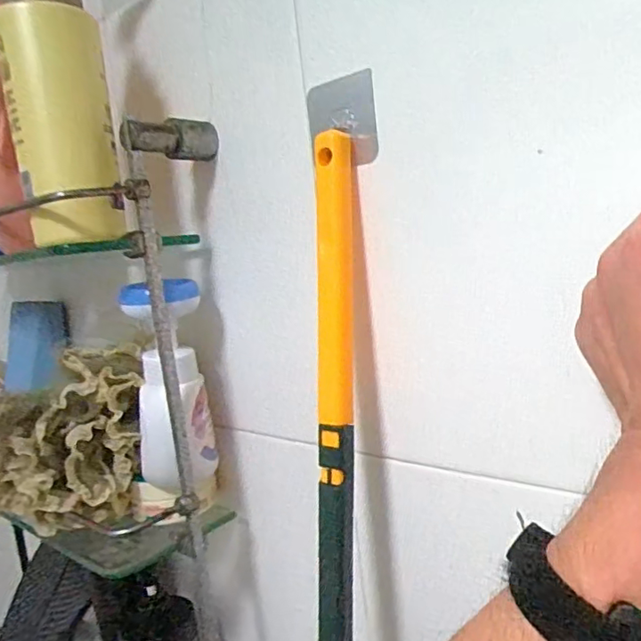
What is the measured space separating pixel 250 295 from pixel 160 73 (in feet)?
0.69

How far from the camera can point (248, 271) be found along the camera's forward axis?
529 mm

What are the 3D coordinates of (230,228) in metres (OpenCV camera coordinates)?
(-0.080, -0.081, 0.506)

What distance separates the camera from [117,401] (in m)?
0.49

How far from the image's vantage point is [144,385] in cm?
49.0

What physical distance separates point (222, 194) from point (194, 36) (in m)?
0.13

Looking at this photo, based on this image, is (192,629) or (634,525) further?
(192,629)

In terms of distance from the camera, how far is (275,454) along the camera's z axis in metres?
0.56

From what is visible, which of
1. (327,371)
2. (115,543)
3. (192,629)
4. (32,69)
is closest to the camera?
(327,371)

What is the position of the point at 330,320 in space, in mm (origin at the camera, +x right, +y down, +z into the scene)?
(7, 0, 379)

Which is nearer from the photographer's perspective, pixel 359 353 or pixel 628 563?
pixel 628 563

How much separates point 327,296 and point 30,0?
0.30 meters

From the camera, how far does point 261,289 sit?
54.1 centimetres

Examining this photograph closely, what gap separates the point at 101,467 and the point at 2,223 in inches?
9.20

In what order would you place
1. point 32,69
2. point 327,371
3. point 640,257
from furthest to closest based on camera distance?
point 32,69
point 327,371
point 640,257

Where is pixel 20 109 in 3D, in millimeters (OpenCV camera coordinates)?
(-217, -153, 424)

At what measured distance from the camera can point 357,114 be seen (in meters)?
0.38

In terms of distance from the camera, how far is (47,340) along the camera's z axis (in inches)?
27.88

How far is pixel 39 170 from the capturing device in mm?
427

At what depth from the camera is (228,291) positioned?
522 millimetres

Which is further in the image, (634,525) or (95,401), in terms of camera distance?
(95,401)

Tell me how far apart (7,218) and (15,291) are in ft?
0.97

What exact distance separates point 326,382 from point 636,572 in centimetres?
21.8
